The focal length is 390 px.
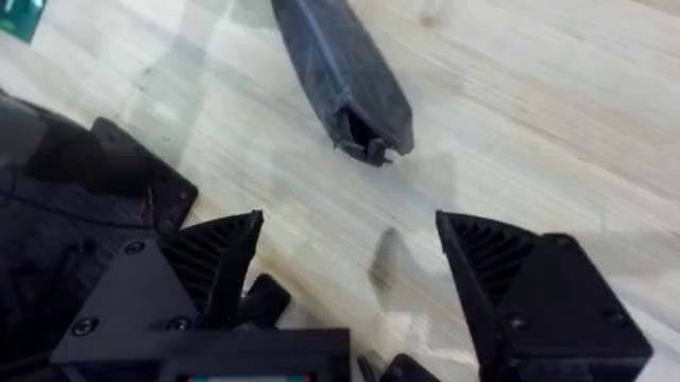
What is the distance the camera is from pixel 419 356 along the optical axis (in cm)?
37.8

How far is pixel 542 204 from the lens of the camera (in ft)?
1.15

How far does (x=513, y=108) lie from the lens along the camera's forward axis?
0.36 meters

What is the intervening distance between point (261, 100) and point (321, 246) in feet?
0.61

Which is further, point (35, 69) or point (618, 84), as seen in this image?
point (35, 69)

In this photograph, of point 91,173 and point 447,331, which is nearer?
point 447,331

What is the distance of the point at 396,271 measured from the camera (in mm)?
391

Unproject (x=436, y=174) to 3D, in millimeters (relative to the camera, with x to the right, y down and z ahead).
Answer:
(90, -11, 383)

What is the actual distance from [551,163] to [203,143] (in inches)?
15.25

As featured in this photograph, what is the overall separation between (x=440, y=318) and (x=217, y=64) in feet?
1.28

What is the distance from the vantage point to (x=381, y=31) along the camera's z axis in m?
0.41

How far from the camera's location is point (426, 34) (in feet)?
1.30

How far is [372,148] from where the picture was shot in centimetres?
34.4

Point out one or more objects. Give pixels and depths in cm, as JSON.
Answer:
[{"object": "bag", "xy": [345, 74], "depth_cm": 33.1}]

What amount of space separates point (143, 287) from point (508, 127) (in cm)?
33.5

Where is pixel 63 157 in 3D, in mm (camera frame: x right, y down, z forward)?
(-278, -27, 384)

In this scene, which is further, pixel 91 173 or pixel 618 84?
pixel 91 173

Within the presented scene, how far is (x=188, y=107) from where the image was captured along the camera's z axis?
0.49m
